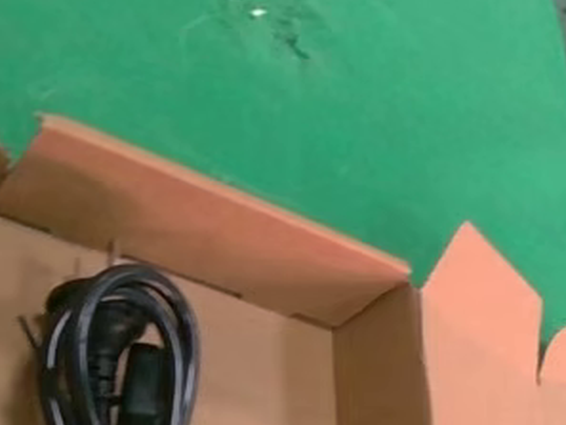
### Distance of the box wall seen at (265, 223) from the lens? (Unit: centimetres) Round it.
30

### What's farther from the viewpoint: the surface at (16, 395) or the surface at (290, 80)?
surface at (290, 80)

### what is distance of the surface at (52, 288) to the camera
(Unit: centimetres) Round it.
28

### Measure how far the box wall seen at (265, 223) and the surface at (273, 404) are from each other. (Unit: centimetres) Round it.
8

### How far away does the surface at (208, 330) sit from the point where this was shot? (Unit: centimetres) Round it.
32

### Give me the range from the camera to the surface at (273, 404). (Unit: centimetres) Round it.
32

